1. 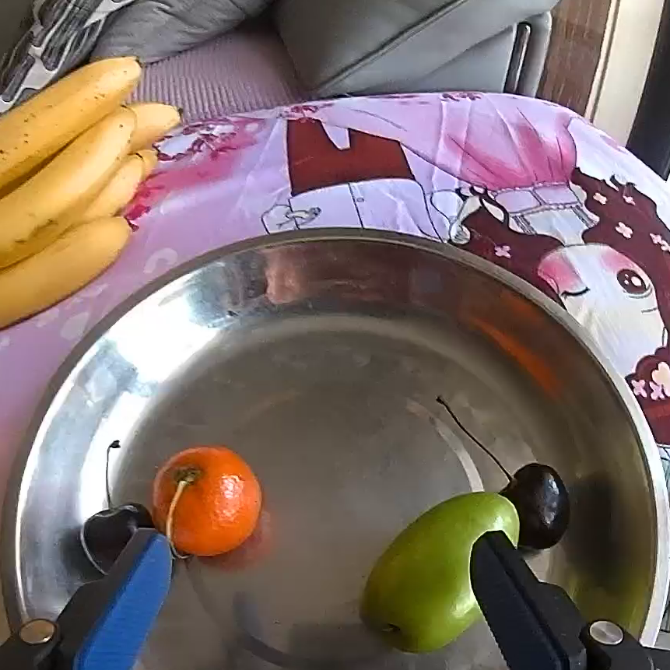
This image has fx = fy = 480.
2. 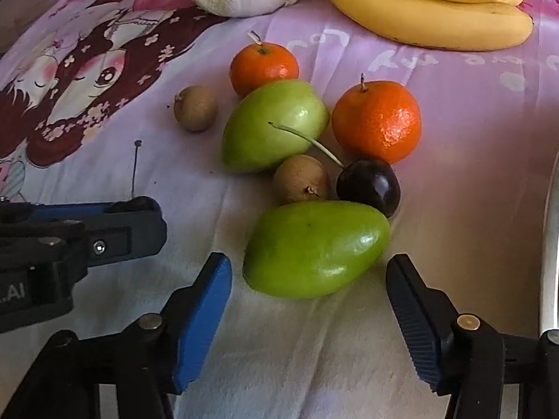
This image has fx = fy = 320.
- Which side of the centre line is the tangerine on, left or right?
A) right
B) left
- A
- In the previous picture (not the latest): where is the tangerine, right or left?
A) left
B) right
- A
